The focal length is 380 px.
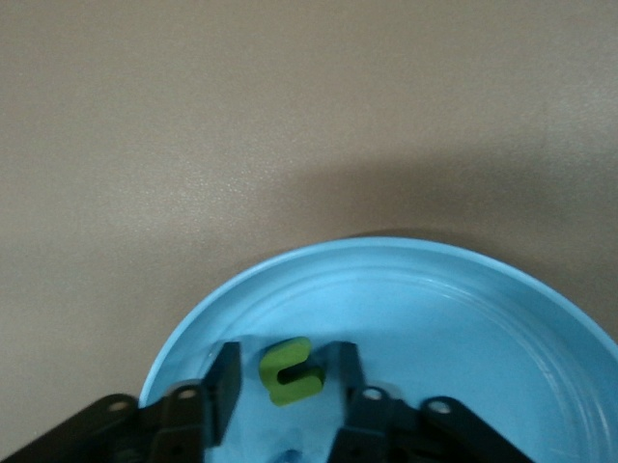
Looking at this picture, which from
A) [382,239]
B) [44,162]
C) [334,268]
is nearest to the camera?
[382,239]

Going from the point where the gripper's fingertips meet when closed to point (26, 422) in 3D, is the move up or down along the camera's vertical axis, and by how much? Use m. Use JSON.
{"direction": "down", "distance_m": 0.034}

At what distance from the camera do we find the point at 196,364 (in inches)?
6.31

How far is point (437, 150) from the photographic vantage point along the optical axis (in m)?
0.15

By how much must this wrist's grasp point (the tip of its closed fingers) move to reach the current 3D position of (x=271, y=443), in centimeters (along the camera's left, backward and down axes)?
(0.8, -0.4, 3.2)

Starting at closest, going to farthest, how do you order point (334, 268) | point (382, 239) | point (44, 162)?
point (382, 239) < point (334, 268) < point (44, 162)

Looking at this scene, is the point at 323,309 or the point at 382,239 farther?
the point at 323,309

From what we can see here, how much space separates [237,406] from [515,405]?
11.8 cm

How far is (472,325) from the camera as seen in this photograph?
148 mm

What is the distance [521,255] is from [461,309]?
0.03m

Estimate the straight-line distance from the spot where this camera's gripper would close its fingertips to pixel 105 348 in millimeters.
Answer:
91

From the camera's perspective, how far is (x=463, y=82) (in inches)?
5.67

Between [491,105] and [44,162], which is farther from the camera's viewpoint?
[44,162]

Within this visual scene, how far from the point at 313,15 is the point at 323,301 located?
0.12m

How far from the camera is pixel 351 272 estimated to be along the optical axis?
149 millimetres

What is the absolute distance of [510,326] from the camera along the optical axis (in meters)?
0.14

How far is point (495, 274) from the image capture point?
12.6 centimetres

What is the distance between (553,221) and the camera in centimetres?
14.5

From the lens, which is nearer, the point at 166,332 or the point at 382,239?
the point at 382,239

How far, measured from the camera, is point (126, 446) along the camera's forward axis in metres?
0.10

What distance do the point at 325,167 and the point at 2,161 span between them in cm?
15.2

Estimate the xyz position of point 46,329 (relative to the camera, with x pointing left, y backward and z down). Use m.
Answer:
(0.130, -0.182, 0.046)

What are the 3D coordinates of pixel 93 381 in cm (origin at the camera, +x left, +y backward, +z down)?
(10.8, -18.2, 7.2)

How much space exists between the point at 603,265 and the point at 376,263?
0.09 metres

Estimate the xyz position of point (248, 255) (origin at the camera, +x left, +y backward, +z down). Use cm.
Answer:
(2.8, -16.4, 0.9)

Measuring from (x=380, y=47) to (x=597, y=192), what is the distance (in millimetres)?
100

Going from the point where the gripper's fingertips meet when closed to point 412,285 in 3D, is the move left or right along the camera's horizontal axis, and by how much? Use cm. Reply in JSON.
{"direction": "right", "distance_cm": 5.0}
